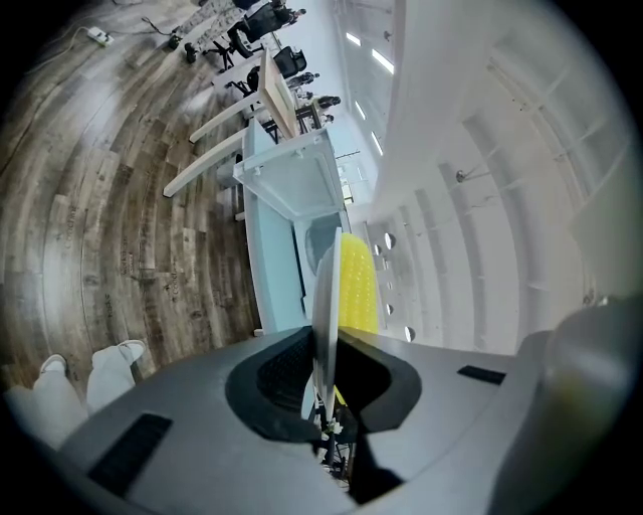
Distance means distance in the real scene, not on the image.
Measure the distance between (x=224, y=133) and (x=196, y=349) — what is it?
199.2 cm

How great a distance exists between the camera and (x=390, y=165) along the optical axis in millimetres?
3033

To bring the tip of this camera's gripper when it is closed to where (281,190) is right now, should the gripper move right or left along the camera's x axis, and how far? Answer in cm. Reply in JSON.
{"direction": "left", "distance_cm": 12.3}

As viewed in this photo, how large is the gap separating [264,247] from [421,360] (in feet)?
1.428

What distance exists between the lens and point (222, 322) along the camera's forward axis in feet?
3.167

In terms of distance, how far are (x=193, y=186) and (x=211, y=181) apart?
218mm

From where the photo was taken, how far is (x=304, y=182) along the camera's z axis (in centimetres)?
40.2

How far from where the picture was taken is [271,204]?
473 millimetres

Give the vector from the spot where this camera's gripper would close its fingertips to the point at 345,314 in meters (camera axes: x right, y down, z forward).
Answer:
(0.011, -0.008, 0.003)

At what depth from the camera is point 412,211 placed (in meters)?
4.649

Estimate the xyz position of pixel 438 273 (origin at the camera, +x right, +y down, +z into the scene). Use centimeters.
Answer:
(343.9, 50.2, 379.5)

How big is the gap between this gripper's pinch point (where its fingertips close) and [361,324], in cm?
2.6

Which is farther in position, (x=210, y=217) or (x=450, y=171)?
(x=450, y=171)

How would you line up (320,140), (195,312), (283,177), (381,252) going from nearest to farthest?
(320,140) < (283,177) < (195,312) < (381,252)

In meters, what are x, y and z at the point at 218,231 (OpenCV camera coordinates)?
(-0.840, -0.198, 1.103)

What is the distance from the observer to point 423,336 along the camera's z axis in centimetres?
437.7

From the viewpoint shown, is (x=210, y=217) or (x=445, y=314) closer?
(x=210, y=217)

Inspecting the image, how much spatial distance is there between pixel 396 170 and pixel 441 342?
5.107 meters

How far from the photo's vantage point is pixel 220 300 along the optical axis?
100.1cm

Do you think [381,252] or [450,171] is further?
[381,252]

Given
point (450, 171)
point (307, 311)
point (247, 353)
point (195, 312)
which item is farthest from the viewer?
point (450, 171)

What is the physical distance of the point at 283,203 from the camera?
48.8 cm

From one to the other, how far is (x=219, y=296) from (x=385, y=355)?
125.6 centimetres

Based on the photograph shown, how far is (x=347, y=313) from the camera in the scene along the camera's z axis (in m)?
0.114

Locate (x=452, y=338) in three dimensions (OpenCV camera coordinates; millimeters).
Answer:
(3710, 2331, 3178)

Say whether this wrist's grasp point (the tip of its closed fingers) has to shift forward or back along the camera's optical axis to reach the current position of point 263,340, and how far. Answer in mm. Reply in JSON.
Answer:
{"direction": "back", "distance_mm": 27}

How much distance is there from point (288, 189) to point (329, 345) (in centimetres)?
43.1
